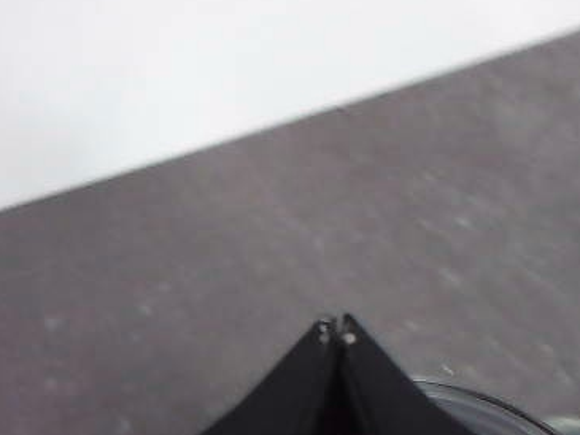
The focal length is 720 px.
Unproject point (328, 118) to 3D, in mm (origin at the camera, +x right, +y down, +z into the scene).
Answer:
(50, -130, 934)

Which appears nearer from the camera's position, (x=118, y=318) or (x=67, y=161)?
(x=118, y=318)

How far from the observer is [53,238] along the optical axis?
2.542 ft

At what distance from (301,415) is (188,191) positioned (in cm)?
74.4

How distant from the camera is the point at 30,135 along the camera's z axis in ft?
2.592

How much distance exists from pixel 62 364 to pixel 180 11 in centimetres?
38.5

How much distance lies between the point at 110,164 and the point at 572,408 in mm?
562

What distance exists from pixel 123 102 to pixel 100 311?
25.4 cm

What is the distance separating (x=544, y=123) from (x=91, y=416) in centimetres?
62.7

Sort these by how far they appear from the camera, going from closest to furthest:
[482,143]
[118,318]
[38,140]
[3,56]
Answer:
[118,318], [3,56], [38,140], [482,143]

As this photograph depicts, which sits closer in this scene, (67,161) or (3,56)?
(3,56)

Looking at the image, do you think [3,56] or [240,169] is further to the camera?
[240,169]

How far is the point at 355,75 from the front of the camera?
94.4 centimetres

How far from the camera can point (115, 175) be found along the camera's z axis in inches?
33.86

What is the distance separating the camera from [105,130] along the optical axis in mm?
827

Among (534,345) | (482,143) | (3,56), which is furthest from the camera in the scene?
(482,143)

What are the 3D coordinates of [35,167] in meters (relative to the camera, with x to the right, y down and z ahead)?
(-0.278, -0.056, 0.814)

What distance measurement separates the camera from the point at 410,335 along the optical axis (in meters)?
0.633

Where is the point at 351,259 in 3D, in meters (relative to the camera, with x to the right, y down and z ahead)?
(0.062, 0.042, 0.715)

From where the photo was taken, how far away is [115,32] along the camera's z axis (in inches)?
30.12

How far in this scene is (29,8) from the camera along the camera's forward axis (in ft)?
2.340

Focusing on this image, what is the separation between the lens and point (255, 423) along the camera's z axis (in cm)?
9.1

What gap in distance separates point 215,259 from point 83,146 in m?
0.220
